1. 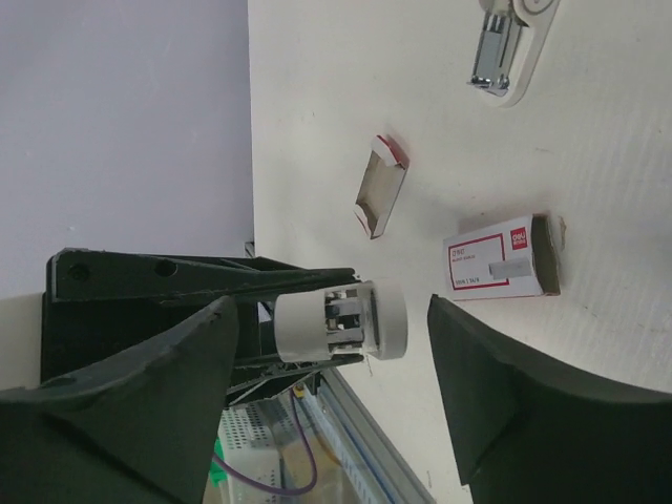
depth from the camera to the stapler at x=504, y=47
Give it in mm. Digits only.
190
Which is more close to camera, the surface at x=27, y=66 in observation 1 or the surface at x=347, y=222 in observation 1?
surface at x=347, y=222 in observation 1
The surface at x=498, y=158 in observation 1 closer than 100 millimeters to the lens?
no
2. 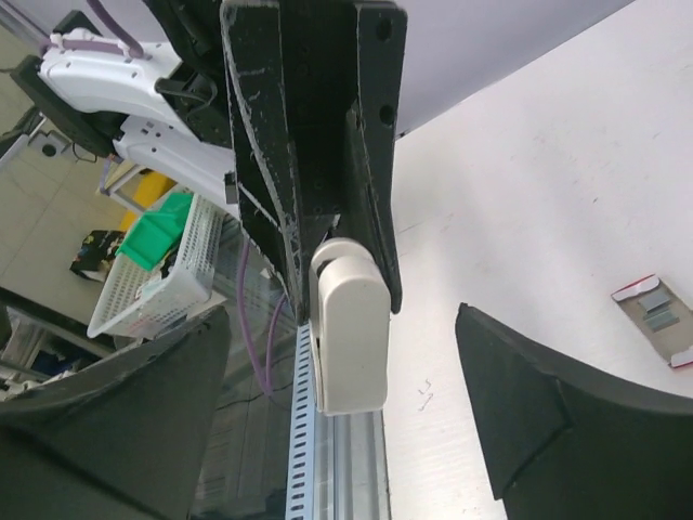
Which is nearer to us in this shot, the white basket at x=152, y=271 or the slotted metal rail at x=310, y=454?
slotted metal rail
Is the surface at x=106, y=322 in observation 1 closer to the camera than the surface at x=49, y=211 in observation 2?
yes
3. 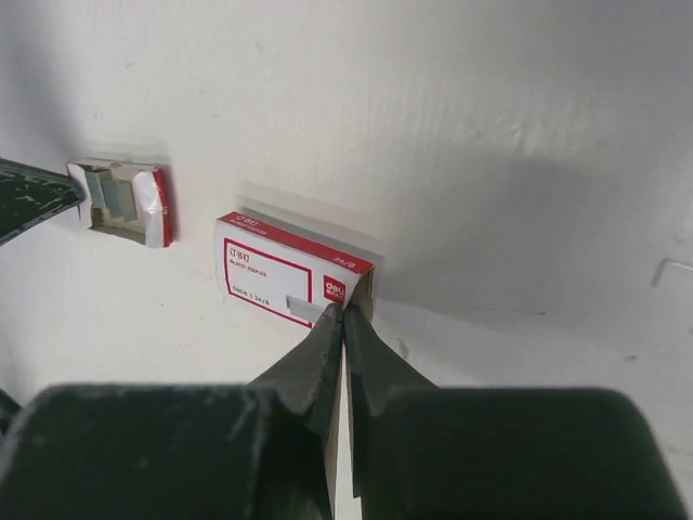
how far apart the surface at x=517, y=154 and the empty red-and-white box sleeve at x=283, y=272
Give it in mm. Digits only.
88
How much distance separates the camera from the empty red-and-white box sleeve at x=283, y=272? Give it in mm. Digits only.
155
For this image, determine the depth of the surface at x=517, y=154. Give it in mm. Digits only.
115
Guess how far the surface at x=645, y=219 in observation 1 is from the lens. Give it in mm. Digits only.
157
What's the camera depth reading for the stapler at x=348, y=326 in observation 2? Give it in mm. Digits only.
137
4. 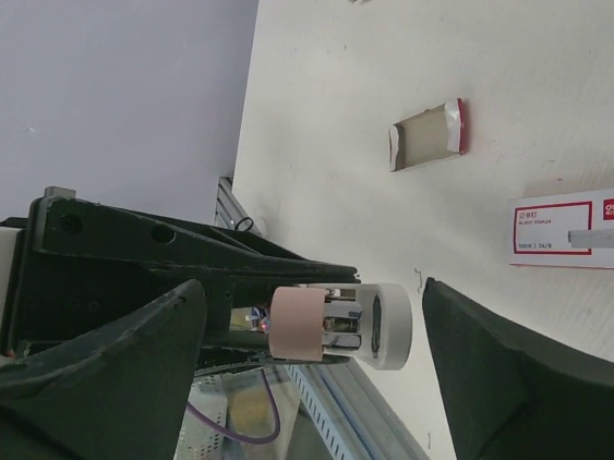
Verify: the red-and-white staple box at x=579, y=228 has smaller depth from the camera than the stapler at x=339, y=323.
no
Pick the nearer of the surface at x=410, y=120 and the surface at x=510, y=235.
surface at x=510, y=235
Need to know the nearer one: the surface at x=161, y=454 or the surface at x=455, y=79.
surface at x=161, y=454
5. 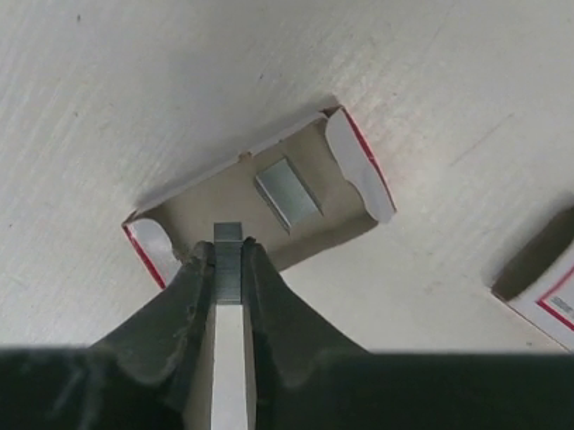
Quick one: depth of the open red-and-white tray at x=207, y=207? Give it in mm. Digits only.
171
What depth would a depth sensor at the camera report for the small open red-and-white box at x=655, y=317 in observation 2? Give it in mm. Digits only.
341
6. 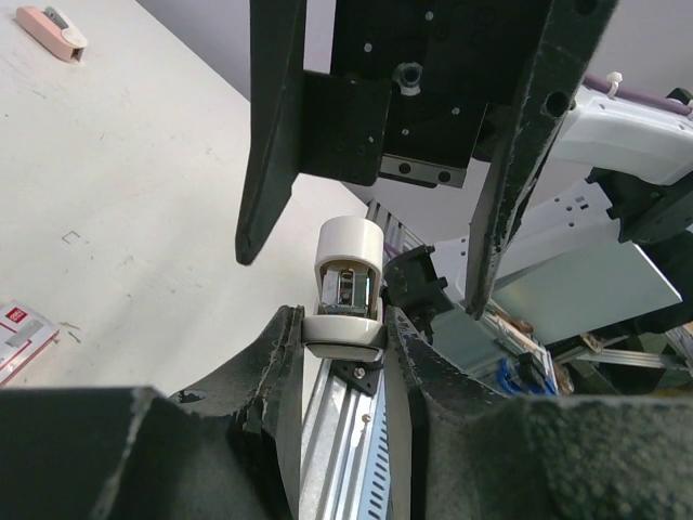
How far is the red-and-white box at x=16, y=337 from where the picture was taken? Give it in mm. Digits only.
303
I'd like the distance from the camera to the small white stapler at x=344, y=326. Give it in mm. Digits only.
123
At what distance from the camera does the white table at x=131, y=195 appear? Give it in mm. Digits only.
451
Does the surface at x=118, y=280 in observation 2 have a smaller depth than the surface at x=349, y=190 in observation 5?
no
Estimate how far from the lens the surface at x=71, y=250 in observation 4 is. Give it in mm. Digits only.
157
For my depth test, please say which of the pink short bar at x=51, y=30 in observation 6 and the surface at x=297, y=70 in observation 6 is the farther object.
pink short bar at x=51, y=30 in observation 6
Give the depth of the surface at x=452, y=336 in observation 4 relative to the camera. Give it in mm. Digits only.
114
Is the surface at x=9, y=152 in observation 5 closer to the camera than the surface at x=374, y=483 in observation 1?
yes
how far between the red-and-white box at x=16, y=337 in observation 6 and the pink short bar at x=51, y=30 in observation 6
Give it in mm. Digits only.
363
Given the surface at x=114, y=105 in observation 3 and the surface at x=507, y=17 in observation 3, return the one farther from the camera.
surface at x=114, y=105 in observation 3
